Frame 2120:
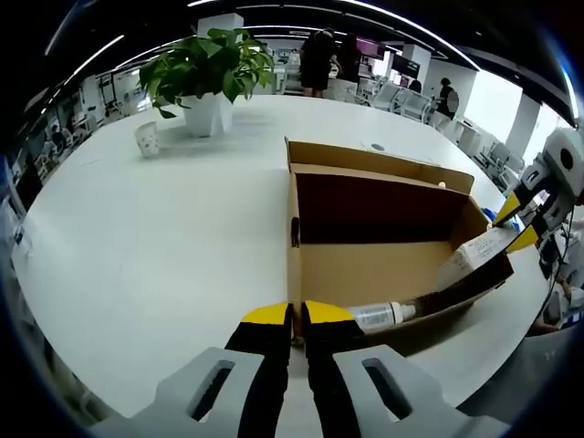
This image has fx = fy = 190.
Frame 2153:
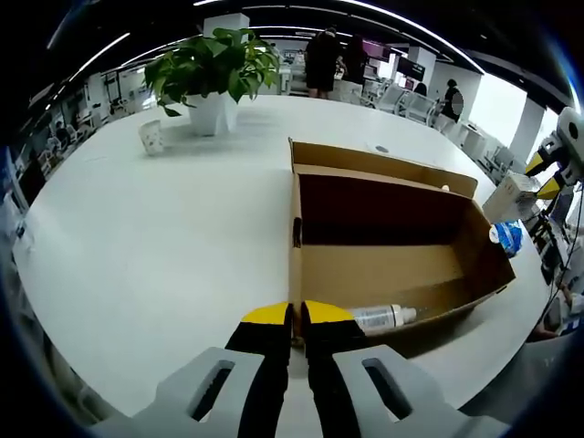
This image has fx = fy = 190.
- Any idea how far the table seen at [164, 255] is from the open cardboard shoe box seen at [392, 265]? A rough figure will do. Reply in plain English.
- Around 31 cm, point to point.
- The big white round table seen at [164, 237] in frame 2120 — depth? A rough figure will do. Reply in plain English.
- The big white round table seen at [164, 237] in frame 2120 sits about 23 cm away.
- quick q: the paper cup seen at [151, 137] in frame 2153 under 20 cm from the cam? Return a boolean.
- false
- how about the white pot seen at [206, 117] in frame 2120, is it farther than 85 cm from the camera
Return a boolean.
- false
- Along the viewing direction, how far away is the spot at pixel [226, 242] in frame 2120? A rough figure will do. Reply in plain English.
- 24 cm from the camera.
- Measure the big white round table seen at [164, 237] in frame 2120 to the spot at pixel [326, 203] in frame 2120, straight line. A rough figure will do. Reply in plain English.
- The distance is about 23 cm.
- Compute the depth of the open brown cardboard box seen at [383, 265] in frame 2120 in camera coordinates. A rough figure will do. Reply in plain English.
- Maybe 23 cm.
